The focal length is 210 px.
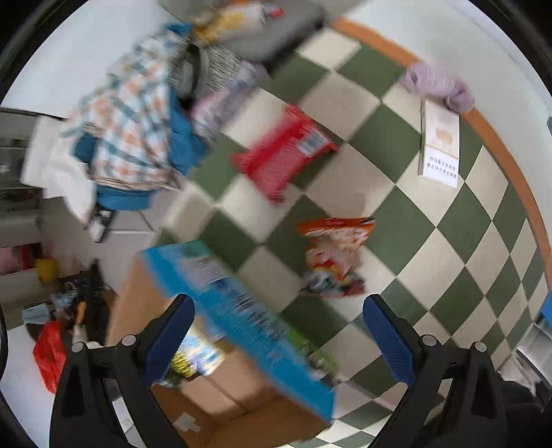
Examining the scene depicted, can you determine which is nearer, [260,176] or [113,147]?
[260,176]

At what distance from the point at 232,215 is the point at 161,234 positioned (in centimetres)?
12.1

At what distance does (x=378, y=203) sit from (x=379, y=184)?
2.1 centimetres

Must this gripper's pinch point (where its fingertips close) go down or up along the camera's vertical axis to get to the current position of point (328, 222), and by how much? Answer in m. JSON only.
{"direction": "up", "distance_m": 0.048}

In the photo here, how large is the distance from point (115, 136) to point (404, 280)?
820 millimetres

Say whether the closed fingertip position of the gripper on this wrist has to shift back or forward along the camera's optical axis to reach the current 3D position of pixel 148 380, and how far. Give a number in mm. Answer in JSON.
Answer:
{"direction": "back", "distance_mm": 77}

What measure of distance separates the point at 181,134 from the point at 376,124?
0.629m

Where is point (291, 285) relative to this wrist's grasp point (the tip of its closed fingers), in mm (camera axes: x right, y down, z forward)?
(16, 23, 106)

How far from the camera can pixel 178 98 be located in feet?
1.730

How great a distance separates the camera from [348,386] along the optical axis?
0.764ft

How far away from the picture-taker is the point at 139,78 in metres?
0.433

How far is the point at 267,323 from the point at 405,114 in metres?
0.293

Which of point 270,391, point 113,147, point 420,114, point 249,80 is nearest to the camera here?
point 420,114

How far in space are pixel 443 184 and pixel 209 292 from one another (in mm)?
287

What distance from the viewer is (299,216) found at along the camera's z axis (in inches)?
8.93

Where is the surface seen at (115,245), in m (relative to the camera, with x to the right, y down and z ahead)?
(-1.240, 0.087, 1.265)

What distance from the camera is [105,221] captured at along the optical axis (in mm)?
711

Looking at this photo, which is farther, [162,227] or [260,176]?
[162,227]

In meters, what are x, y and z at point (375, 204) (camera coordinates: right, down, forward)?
(0.104, -0.032, 0.207)

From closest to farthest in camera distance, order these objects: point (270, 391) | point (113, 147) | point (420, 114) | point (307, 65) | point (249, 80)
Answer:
1. point (420, 114)
2. point (307, 65)
3. point (270, 391)
4. point (113, 147)
5. point (249, 80)

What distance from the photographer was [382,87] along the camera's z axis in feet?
0.612

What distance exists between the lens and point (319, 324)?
0.768 feet

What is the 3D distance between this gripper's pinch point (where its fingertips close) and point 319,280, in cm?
10.8

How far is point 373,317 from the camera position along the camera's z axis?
0.094 meters

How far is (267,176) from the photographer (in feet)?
0.673

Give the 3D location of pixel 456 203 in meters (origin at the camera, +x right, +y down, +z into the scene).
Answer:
(0.211, -0.037, 0.181)

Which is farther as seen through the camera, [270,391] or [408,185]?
[270,391]
